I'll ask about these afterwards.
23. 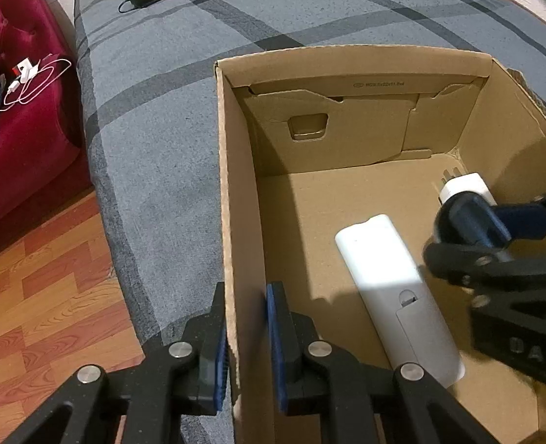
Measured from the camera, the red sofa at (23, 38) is 77 cm away.
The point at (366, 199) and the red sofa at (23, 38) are 148 cm apart.
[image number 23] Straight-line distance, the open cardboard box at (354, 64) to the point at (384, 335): 17 cm.
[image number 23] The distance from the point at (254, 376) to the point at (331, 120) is 18 cm.
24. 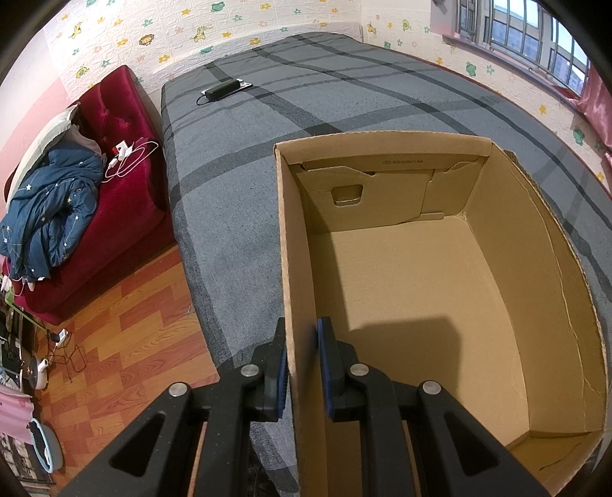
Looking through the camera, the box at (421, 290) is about 21 cm away.
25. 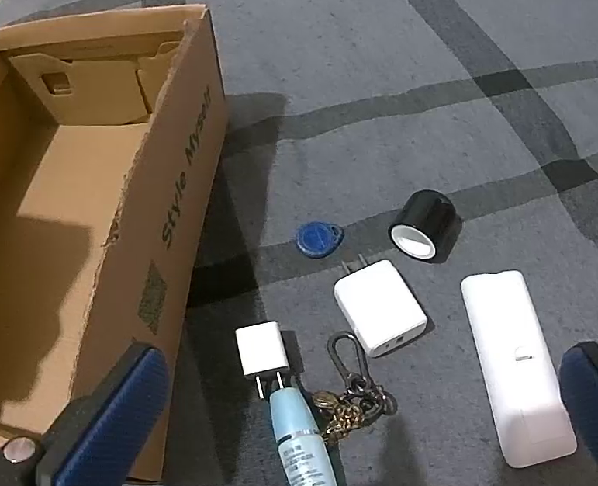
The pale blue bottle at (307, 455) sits 24 cm from the camera.
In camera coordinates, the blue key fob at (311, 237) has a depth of 33 cm.
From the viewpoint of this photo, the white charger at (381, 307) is 29 cm away.
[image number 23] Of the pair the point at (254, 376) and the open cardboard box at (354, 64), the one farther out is the open cardboard box at (354, 64).
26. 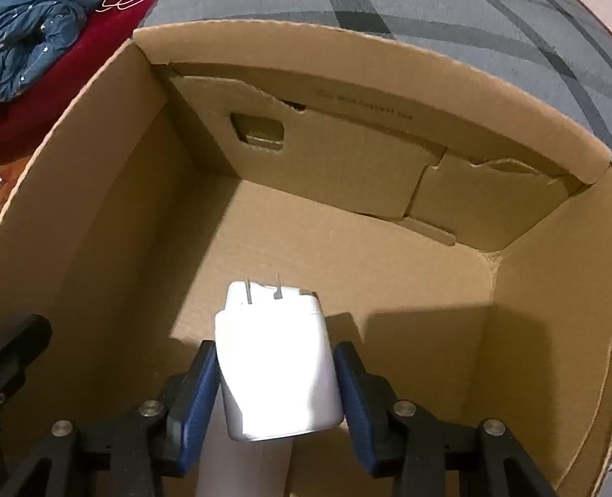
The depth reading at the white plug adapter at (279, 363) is 10 cm.
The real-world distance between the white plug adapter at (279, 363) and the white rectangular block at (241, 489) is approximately 8 cm.
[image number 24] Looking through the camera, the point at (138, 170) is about 78 cm away.
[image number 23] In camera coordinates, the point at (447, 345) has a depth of 16 cm.
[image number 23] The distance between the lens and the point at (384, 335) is 18 cm.
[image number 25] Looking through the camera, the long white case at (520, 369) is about 26 cm away.
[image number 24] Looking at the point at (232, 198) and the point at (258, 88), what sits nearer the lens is the point at (232, 198).
